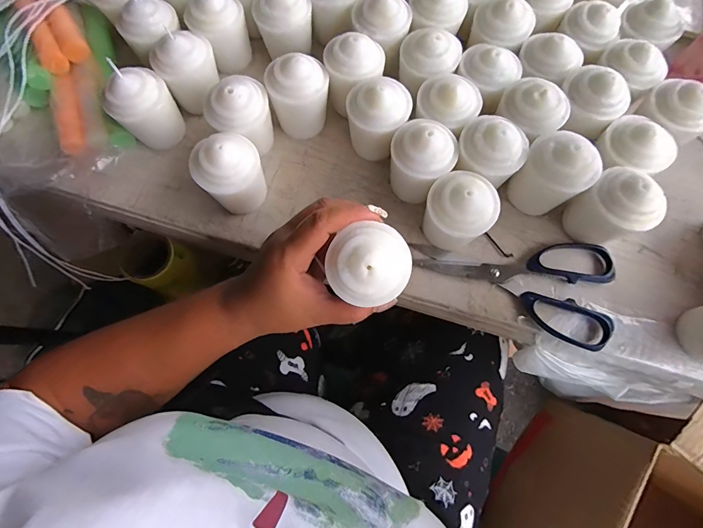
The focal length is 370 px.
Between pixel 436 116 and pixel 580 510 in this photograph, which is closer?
pixel 436 116

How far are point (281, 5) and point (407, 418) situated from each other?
0.450 metres

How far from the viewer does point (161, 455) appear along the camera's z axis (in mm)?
213

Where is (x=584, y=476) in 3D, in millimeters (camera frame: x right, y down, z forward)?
(264, 240, 427)

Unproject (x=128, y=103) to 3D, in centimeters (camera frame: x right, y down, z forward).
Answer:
(-19.7, -14.3, 32.5)

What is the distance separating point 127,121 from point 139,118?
12 millimetres

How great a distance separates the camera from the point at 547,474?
45.4cm

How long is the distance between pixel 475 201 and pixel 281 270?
15.7cm

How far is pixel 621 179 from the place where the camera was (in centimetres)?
30.0

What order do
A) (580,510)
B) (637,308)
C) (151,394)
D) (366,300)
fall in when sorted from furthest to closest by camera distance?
1. (580,510)
2. (637,308)
3. (151,394)
4. (366,300)

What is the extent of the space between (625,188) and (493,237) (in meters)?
0.108

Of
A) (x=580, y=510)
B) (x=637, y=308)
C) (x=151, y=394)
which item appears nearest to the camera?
(x=151, y=394)

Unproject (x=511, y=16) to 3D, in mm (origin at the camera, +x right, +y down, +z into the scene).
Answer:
(152, -234, 346)

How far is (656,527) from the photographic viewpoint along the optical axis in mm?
573

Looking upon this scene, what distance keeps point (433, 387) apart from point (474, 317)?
0.459 feet

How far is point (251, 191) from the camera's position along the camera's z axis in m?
0.328

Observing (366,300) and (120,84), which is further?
(120,84)

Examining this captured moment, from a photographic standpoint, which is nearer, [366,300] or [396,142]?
[366,300]

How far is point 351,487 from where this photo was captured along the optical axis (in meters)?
0.234

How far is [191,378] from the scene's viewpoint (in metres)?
0.321

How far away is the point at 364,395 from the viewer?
1.518 feet

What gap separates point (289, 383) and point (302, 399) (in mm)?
55

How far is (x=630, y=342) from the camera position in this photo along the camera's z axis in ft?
1.075
